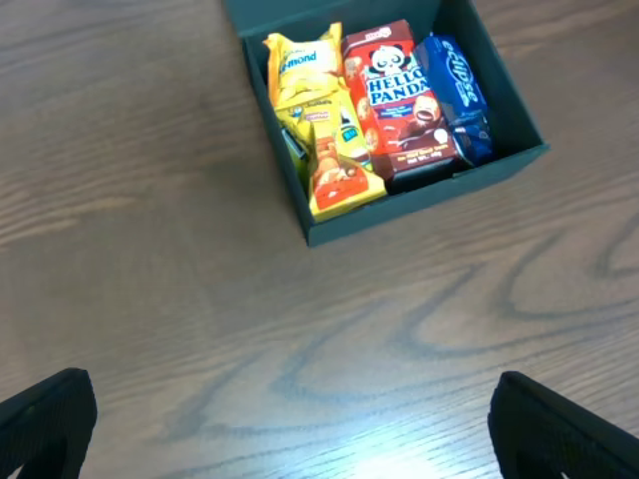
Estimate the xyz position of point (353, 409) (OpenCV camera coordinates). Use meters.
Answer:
(0.029, 0.149, 0.380)

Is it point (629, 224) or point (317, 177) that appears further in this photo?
point (629, 224)

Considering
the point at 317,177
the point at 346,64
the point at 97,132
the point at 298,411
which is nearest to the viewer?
the point at 317,177

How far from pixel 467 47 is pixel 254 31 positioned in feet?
0.618

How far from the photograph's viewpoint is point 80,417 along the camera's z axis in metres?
0.088

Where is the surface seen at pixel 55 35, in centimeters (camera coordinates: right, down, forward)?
(-29.2, -22.6, 45.4)

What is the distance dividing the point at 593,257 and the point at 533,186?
3.26 inches

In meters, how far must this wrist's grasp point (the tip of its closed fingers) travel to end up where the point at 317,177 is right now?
0.266

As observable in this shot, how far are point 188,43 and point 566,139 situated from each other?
0.397 m

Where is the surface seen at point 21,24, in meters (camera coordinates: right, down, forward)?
(-0.332, -0.241, 0.457)

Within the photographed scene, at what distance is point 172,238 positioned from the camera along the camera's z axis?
0.409m

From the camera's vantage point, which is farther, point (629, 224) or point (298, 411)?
point (629, 224)

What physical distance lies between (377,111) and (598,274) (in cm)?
25.0

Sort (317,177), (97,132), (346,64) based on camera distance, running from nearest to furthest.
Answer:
1. (317,177)
2. (346,64)
3. (97,132)

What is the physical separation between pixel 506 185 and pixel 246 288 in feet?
0.871

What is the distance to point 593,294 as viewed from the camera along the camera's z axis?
15.95 inches

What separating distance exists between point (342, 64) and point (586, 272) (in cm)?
29.3

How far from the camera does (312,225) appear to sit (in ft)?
1.081

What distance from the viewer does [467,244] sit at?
413mm

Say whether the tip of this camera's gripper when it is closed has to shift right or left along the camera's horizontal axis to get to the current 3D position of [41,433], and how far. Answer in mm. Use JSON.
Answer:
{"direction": "left", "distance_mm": 42}

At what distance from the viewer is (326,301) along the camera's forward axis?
400mm

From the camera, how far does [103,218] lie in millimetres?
411

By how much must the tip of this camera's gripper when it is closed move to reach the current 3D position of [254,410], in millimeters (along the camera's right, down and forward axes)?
(-50, 117, 284)

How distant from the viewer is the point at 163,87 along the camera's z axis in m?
0.442

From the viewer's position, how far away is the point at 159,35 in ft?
1.494

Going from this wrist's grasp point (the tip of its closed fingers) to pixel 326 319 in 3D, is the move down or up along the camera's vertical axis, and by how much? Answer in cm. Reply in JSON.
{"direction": "down", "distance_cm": 4.0}

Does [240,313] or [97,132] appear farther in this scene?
[97,132]
